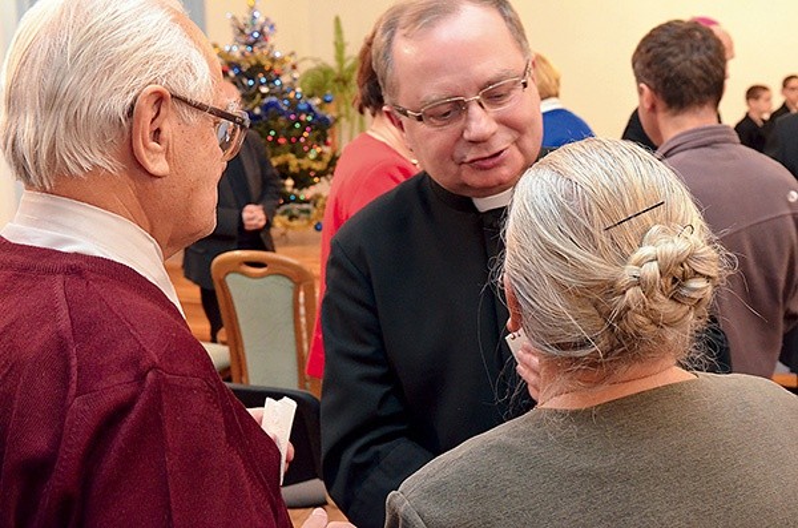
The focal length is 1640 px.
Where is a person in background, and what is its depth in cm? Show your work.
Pixel: (725, 188)
Edge pixels: (666, 23), (773, 371)
Size in the image = √((773 - 666)² + (371 - 23)²) = 364 px
Real size ≈ 84.5 cm
Distance = focal length × real size / size in the image = 1640 × 84.5 / 364 = 380.7 cm
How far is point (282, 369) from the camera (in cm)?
517.9
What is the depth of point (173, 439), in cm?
226.2
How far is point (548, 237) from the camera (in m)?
2.35
